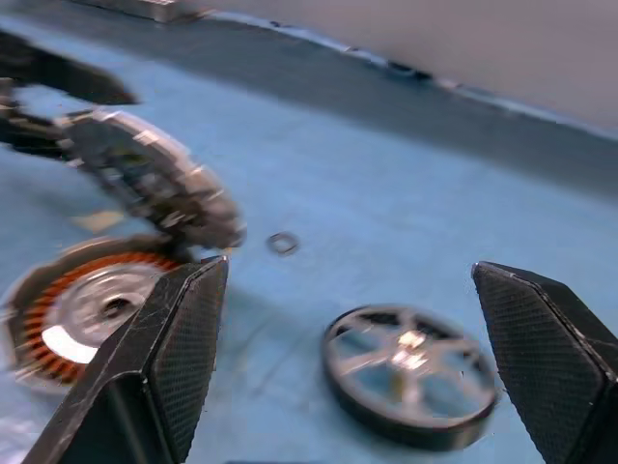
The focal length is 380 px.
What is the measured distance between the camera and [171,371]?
66 millimetres

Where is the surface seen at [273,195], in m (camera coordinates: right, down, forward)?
(-0.025, -0.030, 0.317)

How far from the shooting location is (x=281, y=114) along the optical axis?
44.2 centimetres

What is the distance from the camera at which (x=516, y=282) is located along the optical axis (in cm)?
8.4

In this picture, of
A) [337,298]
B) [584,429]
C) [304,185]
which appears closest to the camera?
[584,429]

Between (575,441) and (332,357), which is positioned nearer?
(575,441)

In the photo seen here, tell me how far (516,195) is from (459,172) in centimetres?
5.7

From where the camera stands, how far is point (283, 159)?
36.4 centimetres

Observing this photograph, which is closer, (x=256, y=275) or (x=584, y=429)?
(x=584, y=429)

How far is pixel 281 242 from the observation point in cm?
27.4

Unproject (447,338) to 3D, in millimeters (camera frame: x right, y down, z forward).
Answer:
(78, 58, 207)

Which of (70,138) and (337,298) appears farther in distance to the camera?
(337,298)

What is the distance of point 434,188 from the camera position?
35.6cm

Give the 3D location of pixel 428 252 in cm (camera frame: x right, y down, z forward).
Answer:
(9.3, 1.5, 28.4)

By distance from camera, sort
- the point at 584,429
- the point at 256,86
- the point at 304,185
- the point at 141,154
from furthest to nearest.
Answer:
the point at 256,86
the point at 304,185
the point at 141,154
the point at 584,429

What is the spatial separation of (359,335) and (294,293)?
52 mm

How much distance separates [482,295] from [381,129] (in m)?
0.37

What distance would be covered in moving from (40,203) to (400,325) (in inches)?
10.49

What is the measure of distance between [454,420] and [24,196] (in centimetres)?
31.8

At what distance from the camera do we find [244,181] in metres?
0.33

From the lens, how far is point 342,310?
0.23 meters

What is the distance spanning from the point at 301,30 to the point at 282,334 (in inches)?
24.90

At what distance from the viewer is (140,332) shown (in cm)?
6.6
